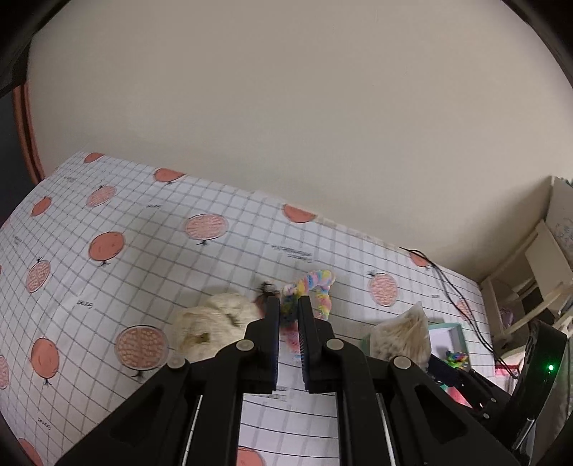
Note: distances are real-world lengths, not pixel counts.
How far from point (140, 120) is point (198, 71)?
190mm

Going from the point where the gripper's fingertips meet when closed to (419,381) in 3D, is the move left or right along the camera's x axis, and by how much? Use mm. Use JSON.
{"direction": "right", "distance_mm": 45}

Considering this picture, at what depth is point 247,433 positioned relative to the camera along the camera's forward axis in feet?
0.572

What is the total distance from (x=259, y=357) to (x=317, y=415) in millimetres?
210

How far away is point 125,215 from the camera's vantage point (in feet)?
1.021

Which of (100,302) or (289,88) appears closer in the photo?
(100,302)

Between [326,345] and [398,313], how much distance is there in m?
0.314

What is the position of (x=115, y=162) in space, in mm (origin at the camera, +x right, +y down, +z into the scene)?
(-418, -206, 390)

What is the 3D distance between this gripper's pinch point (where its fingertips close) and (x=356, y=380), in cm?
7.6

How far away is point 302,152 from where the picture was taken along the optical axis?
1.253 ft

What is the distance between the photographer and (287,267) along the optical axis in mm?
333

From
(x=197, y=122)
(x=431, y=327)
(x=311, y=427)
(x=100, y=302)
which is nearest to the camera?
(x=311, y=427)

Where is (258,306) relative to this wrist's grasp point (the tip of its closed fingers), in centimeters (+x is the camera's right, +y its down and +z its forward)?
(-3.6, 4.4, 15.1)

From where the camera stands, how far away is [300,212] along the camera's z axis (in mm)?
418

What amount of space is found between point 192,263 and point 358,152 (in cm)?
33.9

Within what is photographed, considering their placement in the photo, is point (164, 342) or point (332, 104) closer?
point (164, 342)

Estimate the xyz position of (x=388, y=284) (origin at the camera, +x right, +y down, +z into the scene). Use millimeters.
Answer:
(186, 68, 363)

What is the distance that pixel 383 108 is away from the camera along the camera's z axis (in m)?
0.298

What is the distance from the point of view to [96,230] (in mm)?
275

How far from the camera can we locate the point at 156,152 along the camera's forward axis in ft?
1.341

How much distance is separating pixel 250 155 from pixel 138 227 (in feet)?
0.803

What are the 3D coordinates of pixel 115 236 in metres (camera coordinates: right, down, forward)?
(-0.278, -0.017, 0.281)

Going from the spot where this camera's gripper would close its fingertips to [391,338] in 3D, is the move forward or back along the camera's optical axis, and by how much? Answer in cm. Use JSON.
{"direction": "forward", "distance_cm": 6.4}

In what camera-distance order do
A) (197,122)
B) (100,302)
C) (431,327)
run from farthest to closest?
(197,122) → (431,327) → (100,302)

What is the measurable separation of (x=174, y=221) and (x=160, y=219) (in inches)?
1.05

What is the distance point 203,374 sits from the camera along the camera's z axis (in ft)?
0.217
